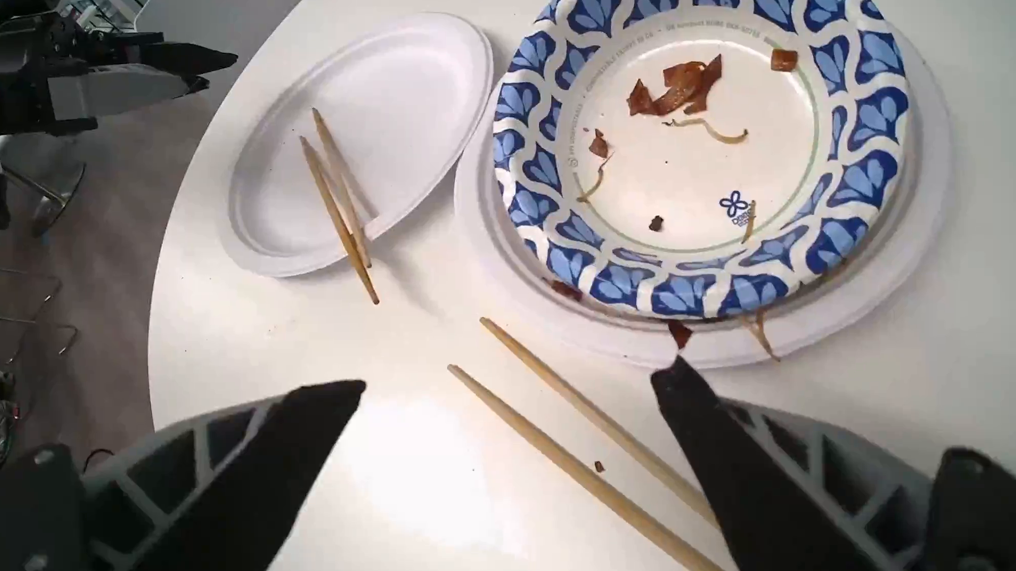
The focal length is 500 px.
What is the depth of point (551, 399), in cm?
23.3
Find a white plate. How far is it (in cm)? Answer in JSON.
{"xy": [400, 97], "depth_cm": 39.7}
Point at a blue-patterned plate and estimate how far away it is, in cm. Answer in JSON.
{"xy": [658, 241], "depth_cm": 24.1}
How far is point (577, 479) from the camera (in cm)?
20.8
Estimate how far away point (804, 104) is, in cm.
21.8
